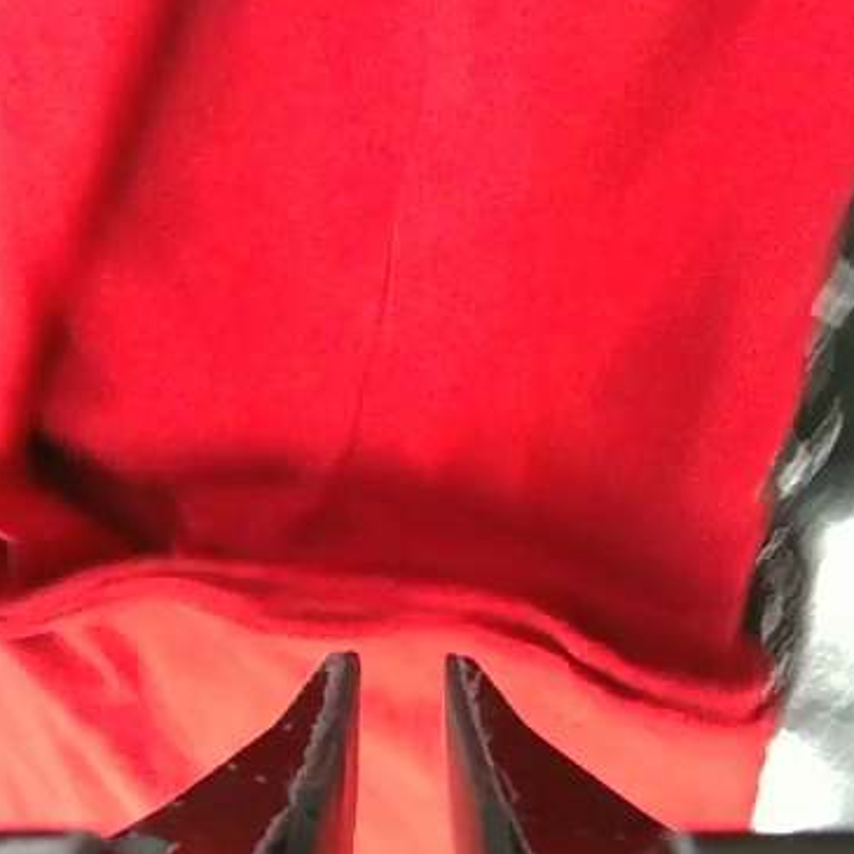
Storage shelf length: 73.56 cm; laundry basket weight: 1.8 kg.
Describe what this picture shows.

Bright red fabric fills most of the view, with a folded edge running across the lower part and a lighter, orange-red area below it. Two dark, pointed gripper fingers reach in from the bottom. Along the right side there is a strip of something black, grey and white that is hard to make out.

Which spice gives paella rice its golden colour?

Saffron.

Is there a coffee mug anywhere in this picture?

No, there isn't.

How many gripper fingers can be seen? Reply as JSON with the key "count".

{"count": 2}

Follow the gripper's pointing line: does it get within 3 cm of the red hem at pixel <356, 597>? (Y/N)

Y.

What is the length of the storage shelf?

The storage shelf is 73.56 cm long.

